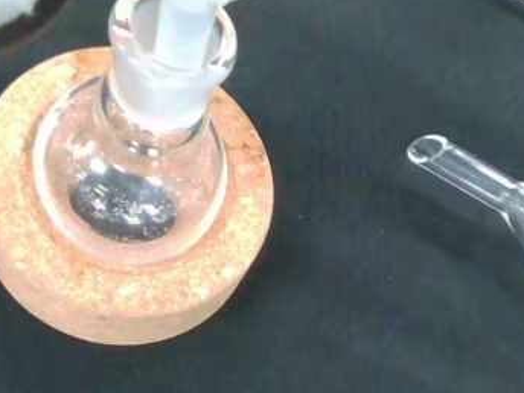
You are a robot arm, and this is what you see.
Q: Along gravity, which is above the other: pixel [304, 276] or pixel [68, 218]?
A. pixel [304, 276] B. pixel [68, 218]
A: B
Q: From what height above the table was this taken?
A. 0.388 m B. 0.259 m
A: B
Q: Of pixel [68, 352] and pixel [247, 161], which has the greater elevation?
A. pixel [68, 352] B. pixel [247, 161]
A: B
